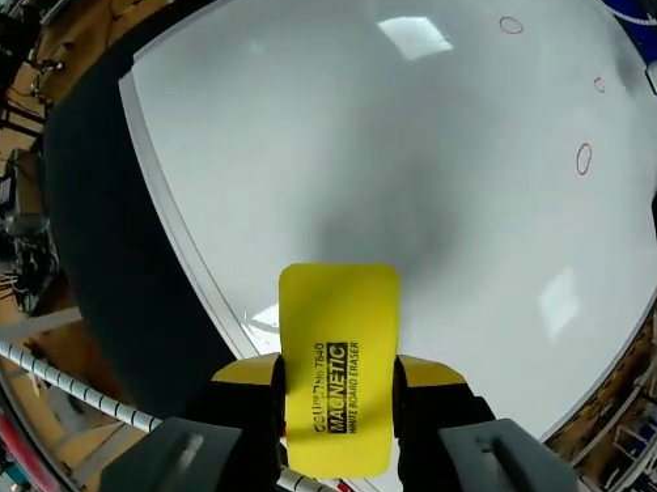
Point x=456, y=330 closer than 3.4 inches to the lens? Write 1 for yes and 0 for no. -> 0
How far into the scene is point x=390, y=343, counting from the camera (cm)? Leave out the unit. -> 9.4
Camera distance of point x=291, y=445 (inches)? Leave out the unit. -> 3.6
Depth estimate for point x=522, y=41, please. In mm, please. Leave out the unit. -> 172
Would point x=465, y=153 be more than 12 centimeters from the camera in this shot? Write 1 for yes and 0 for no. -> 1
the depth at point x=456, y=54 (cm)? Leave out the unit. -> 17.5
